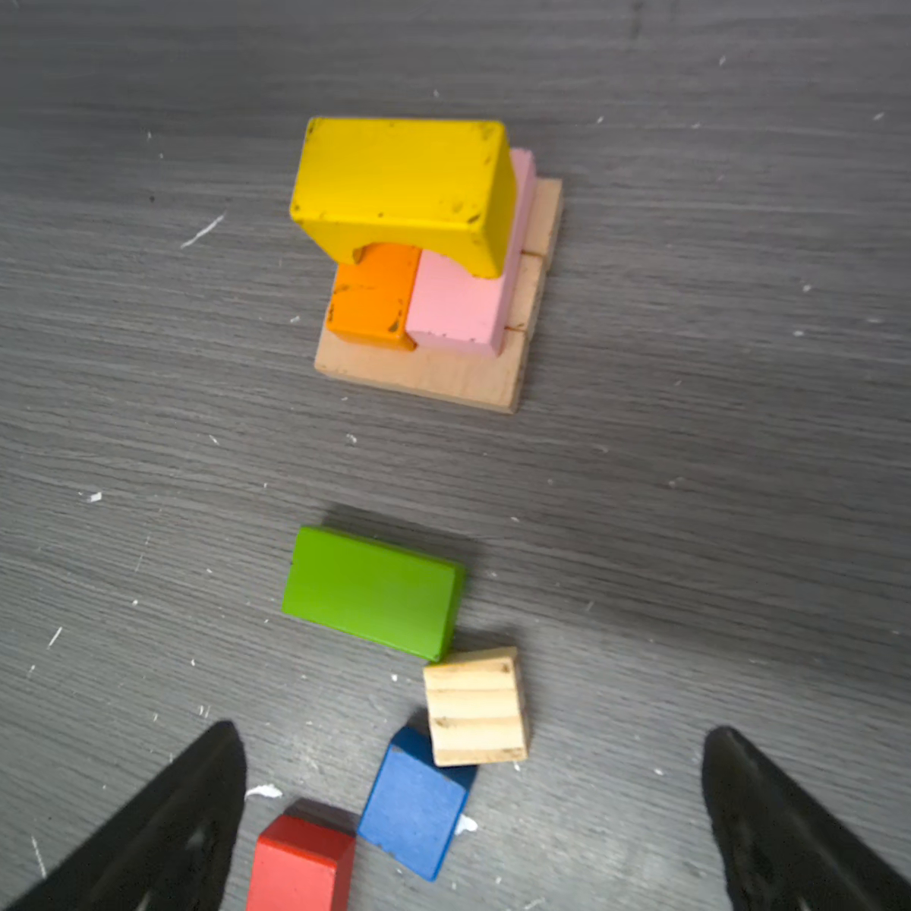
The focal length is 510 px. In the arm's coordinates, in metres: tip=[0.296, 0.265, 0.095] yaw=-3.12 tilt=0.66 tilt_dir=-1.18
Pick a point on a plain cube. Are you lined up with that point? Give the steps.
Plain cube: at (476, 707)
Where the gripper would land if lowered straight down: (535, 652)
Gap right in the image ≈ -0.016 m
Gap up in the image ≈ -0.014 m
Image right, in the arm's axes = (cos(yaw), sin(yaw)) = (cos(-3.12), sin(-3.12)) = (-1.000, -0.022)
Image up, in the arm's axes = (-sin(yaw), cos(yaw)) = (0.022, -1.000)
Move = gap right * image right + gap up * image up = -0.016 * (-1.000, -0.022) + (-0.014) * (0.022, -1.000) = (0.016, 0.014) m
New position = tip + move = (0.296, 0.265) + (0.016, 0.014) = (0.312, 0.279) m
Distance to move = sqrt(0.016^2 + 0.014^2) = 0.021 m
Lined up (within 0.02 m)? 0.021 >= 0.02, so no
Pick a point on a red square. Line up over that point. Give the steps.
Red square: at (300, 864)
Where the gripper would land if lowered straight down: (535, 652)
Gap right in the image ≈ -0.076 m
Gap up in the image ≈ -0.063 m
Image right, in the arm's axes = (cos(yaw), sin(yaw)) = (cos(-3.12), sin(-3.12)) = (-1.000, -0.022)
Image up, in the arm's axes = (-sin(yaw), cos(yaw)) = (0.022, -1.000)
Move = gap right * image right + gap up * image up = -0.076 * (-1.000, -0.022) + (-0.063) * (0.022, -1.000) = (0.075, 0.065) m
New position = tip + move = (0.296, 0.265) + (0.075, 0.065) = (0.371, 0.330) m
Distance to move = sqrt(0.075^2 + 0.065^2) = 0.099 m
Already lined up (within 0.02 m)? 0.099 >= 0.02, so no
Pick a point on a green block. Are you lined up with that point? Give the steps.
Green block: at (372, 591)
Where the gripper would land if lowered straight down: (535, 652)
Gap right in the image ≈ -0.052 m
Gap up in the image ≈ 0.020 m
Image right, in the arm's axes = (cos(yaw), sin(yaw)) = (cos(-3.12), sin(-3.12)) = (-1.000, -0.022)
Image up, in the arm's axes = (-sin(yaw), cos(yaw)) = (0.022, -1.000)
Move = gap right * image right + gap up * image up = -0.052 * (-1.000, -0.022) + 0.020 * (0.022, -1.000) = (0.052, -0.019) m
New position = tip + move = (0.296, 0.265) + (0.052, -0.019) = (0.348, 0.246) m
Distance to move = sqrt(0.052^2 + (-0.019)^2) = 0.055 m
Lined up (within 0.02 m)? 0.055 >= 0.02, so no
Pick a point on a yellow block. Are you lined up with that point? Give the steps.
Yellow block: at (398, 184)
Where the gripper would land if lowered straight down: (535, 652)
Gap right in the image ≈ -0.023 m
Gap up in the image ≈ 0.124 m
Image right, in the arm's axes = (cos(yaw), sin(yaw)) = (cos(-3.12), sin(-3.12)) = (-1.000, -0.022)
Image up, in the arm's axes = (-sin(yaw), cos(yaw)) = (0.022, -1.000)
Move = gap right * image right + gap up * image up = -0.023 * (-1.000, -0.022) + 0.124 * (0.022, -1.000) = (0.026, -0.123) m
New position = tip + move = (0.296, 0.265) + (0.026, -0.123) = (0.322, 0.142) m
Distance to move = sqrt(0.026^2 + (-0.123)^2) = 0.126 m
Lined up (within 0.02 m)? 0.126 >= 0.02, so no
